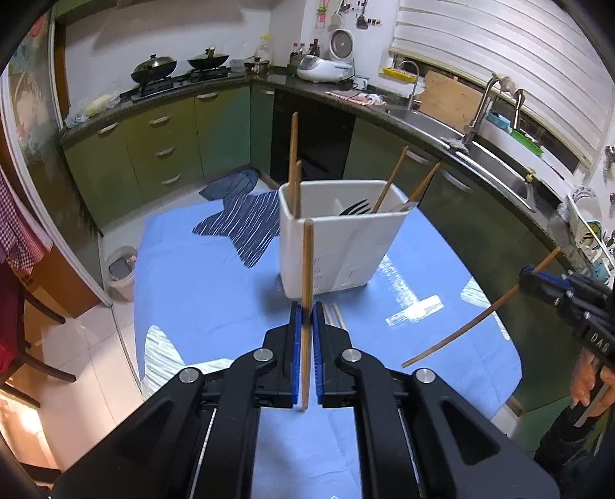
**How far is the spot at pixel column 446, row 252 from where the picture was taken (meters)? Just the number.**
0.435

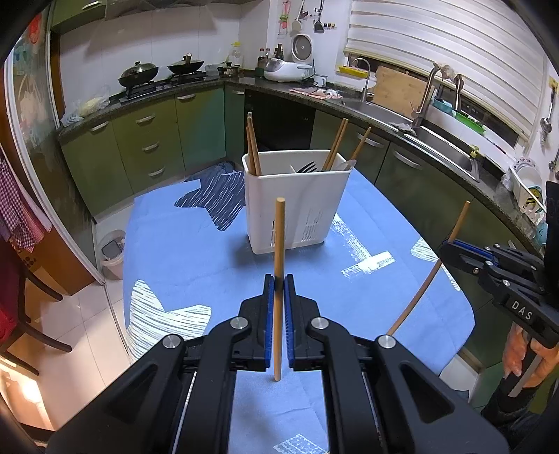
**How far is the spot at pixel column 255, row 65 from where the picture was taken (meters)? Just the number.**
1.536

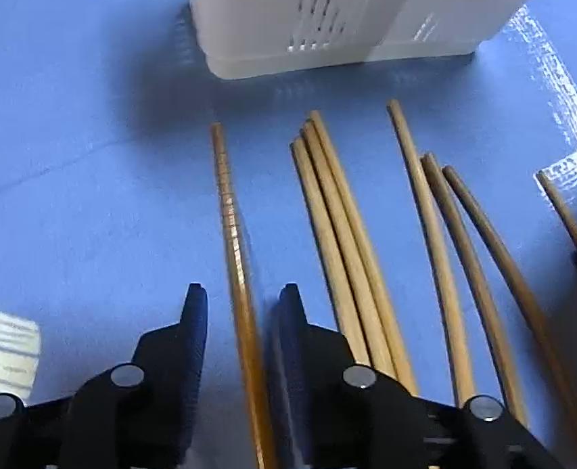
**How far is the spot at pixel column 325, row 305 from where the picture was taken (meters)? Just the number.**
0.144

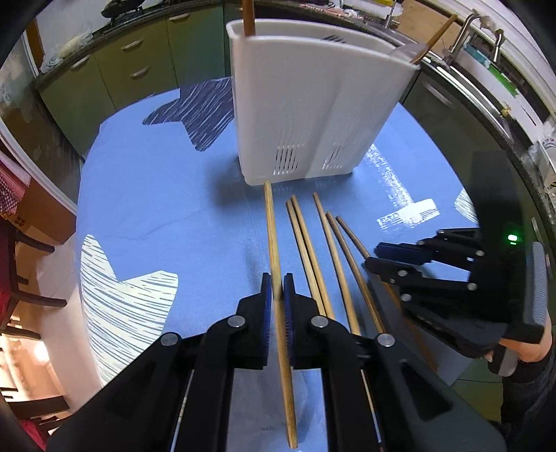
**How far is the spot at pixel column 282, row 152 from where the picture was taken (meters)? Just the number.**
0.180

